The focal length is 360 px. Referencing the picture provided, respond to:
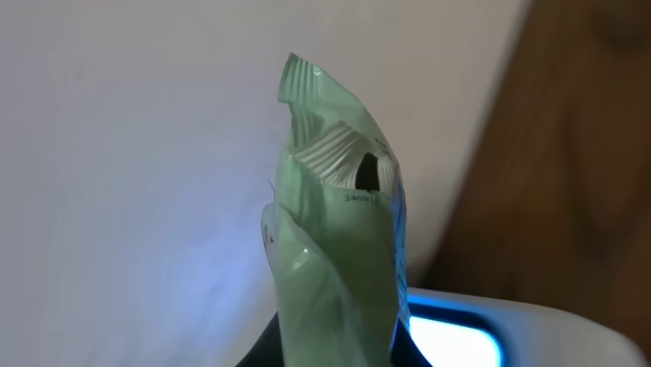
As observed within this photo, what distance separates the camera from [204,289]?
0.645ft

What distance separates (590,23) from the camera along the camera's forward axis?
25.3 cm

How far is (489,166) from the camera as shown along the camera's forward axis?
27.0 cm

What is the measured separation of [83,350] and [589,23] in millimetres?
377

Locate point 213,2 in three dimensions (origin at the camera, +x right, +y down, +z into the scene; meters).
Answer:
(-0.061, -0.097, 0.190)

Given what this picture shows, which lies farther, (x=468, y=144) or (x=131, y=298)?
(x=468, y=144)

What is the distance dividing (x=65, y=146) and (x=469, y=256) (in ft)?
0.811

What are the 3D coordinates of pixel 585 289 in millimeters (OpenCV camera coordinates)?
(135, 55, 182)

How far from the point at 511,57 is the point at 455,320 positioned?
251 millimetres

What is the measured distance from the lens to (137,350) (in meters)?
0.182

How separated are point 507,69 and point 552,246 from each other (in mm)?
168

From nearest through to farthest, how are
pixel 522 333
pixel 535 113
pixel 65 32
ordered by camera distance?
pixel 522 333 < pixel 65 32 < pixel 535 113

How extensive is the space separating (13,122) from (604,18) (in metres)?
0.359

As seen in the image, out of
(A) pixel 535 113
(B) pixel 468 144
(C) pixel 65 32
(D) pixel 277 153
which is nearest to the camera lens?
(C) pixel 65 32

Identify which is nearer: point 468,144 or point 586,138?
point 586,138

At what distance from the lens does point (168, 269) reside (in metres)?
0.187

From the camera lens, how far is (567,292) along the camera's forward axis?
188 millimetres

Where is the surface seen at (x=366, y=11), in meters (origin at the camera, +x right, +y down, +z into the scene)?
(0.028, -0.114, 0.233)

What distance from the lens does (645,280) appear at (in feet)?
0.536

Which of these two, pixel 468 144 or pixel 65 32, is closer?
pixel 65 32

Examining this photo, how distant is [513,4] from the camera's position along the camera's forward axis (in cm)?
30.0

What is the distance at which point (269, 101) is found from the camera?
20.7cm

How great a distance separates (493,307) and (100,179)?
0.618ft
